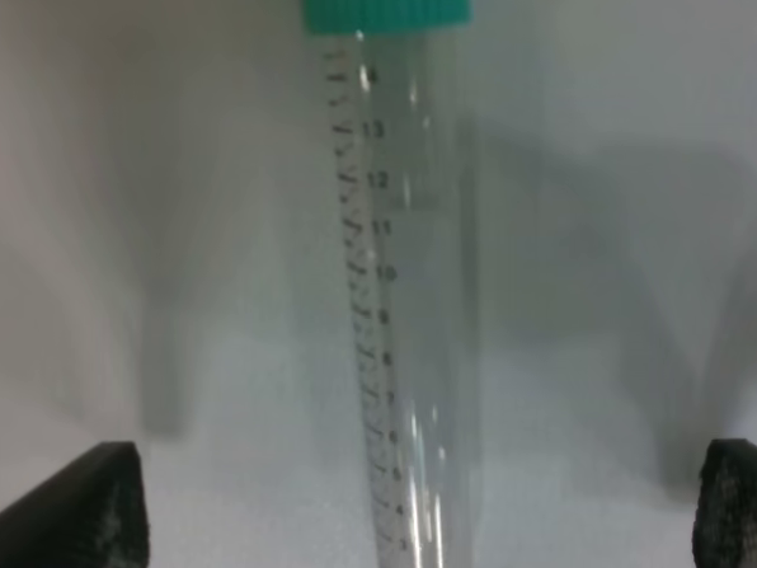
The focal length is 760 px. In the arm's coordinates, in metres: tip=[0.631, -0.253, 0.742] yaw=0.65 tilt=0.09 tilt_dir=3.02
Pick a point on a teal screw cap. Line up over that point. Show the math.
Teal screw cap: at (388, 10)
Spot straight below the gripper: (423, 474)
Gap right in the image ≈ -0.005 m
Gap up in the image ≈ 0.070 m
Image right, in the arm's axes = (cos(yaw), sin(yaw)) = (cos(0.65), sin(0.65)) = (0.796, 0.605)
Image up, in the arm's axes = (-sin(yaw), cos(yaw)) = (-0.605, 0.796)
Move = gap right × image right + gap up × image up = -0.005 × (0.796, 0.605) + 0.070 × (-0.605, 0.796) = (-0.046, 0.053) m
Target = tip + move = (0.631, -0.253) + (-0.046, 0.053) = (0.585, -0.200) m
Length of the move = √((-0.046)² + 0.053²) = 0.070 m
Lined up to begin with (within 0.02 m)? 0.070 ≥ 0.02, so no
